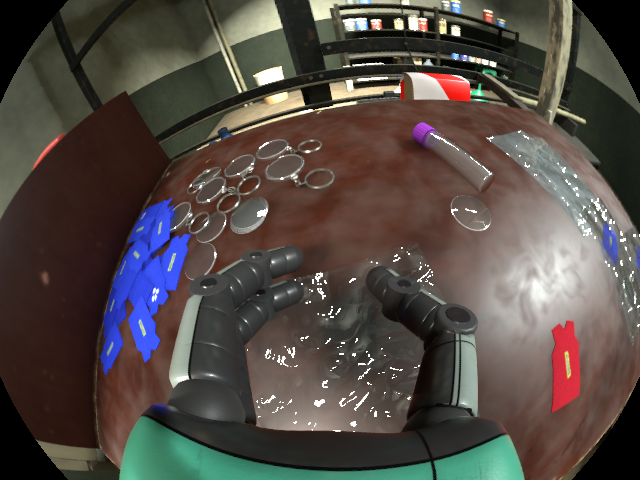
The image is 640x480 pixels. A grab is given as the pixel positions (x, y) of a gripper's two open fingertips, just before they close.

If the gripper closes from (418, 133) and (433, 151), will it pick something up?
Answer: Yes

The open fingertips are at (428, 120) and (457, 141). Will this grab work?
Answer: No

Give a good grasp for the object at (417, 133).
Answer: [[408, 133], [444, 148]]

